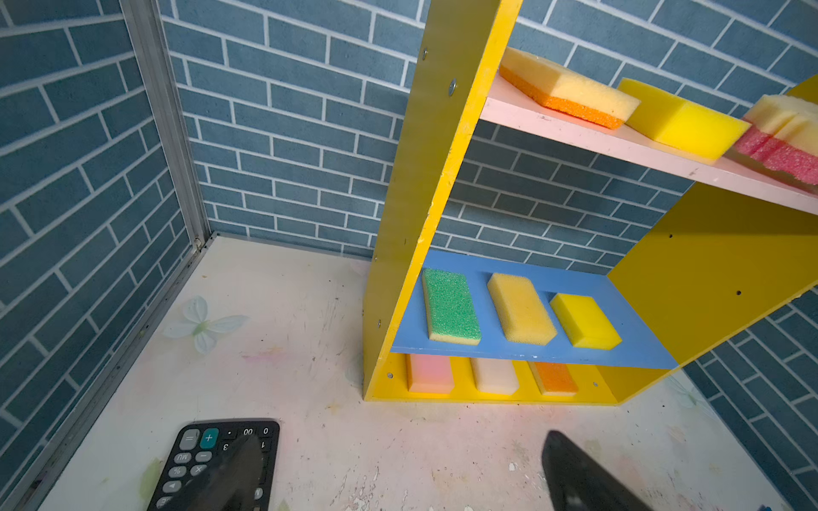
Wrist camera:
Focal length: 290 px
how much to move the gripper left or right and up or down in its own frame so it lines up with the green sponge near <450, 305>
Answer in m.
The sideways and vertical offset from the gripper's axis to the green sponge near <450, 305> is 0.078 m to the right and 0.126 m down.
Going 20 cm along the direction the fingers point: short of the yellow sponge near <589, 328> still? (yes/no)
yes
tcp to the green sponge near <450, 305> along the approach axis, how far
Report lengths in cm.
28.4 cm from the fingertips.
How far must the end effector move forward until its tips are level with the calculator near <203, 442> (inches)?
Estimated 6.9 in.
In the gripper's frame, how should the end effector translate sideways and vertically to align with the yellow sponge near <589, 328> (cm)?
Shift 29.5 cm to the right and 17.0 cm down.
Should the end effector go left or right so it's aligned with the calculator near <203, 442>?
Confirmed: left.
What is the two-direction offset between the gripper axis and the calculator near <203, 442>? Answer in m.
In gripper coordinates, pointing the fingers straight at the calculator near <203, 442> calls for a shift of 0.239 m to the left and 0.240 m down.
